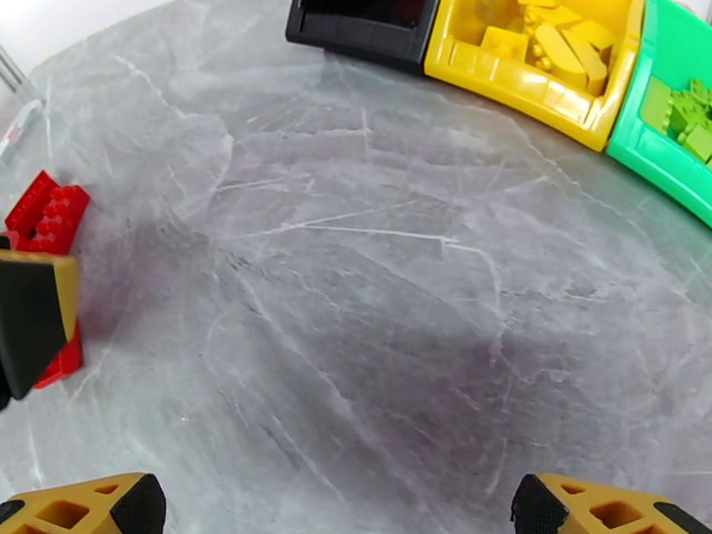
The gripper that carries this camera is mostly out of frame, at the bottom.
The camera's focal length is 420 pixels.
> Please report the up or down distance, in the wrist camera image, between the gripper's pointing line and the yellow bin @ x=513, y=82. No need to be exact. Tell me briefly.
Looks like 10 cm up.
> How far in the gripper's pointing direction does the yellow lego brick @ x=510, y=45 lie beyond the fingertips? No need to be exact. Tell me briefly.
23 cm along the approach axis.
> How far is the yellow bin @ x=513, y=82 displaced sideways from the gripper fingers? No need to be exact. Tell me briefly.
Probably 10 cm to the right.
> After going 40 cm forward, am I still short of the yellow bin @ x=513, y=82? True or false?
false
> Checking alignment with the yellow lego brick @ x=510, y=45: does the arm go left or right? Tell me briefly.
Right, that's it.
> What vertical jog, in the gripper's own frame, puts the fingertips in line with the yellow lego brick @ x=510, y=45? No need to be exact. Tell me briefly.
Target offset 13 cm up.
